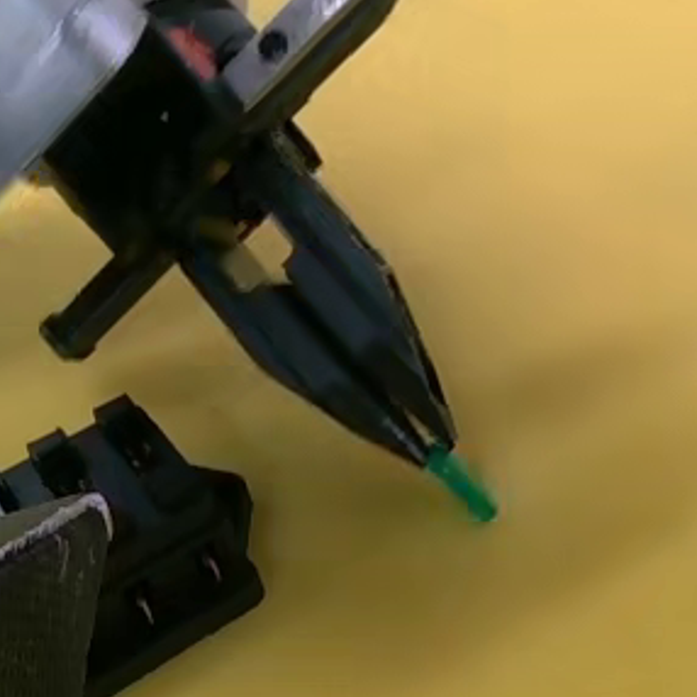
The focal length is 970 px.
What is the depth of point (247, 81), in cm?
18.3
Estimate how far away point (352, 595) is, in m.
0.197
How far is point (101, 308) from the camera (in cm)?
20.8
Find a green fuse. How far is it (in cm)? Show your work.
Pixel: (444, 466)
Edge pixels: (432, 452), (494, 517)
Span in pixels = sqrt((494 - 432)**2 + (517 - 452)**2) = 90 px
True span ~ 1.9 cm
Distance from the camera = focal length * true span / span in pixels = 970 * 1.9 / 90 = 20.5 cm
